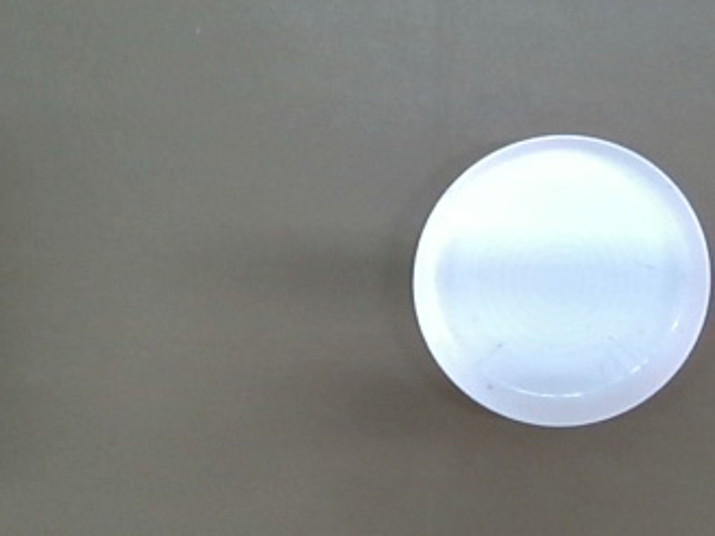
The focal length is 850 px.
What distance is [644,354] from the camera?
0.526 metres

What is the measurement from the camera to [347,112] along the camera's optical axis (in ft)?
1.737

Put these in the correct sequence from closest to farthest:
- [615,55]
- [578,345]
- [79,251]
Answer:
[615,55] → [578,345] → [79,251]

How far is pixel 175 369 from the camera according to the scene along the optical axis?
56.9cm

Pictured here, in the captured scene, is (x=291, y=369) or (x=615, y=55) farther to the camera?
(x=291, y=369)

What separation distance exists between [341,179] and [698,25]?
239mm

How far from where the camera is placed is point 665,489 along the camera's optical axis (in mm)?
536

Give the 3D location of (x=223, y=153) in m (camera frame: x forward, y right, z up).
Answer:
(0.544, -0.082, 0.072)

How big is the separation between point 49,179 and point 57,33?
0.091 meters

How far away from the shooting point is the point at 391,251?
539 millimetres

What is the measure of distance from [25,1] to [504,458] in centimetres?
41.7

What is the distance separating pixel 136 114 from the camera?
549 mm

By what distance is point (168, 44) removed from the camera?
0.539 metres

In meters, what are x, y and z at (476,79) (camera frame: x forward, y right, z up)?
(0.514, 0.074, 0.116)

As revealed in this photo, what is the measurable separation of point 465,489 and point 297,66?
0.960 ft

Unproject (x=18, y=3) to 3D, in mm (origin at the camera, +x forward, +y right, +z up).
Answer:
(549, -206, 163)

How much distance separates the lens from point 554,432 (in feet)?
1.775

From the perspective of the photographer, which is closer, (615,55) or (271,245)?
(615,55)

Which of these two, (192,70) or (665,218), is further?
(192,70)

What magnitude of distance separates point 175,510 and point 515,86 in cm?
35.8

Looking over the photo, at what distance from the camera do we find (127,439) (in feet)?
1.904

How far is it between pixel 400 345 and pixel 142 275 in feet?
0.561

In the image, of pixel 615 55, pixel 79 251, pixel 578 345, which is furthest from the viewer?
pixel 79 251
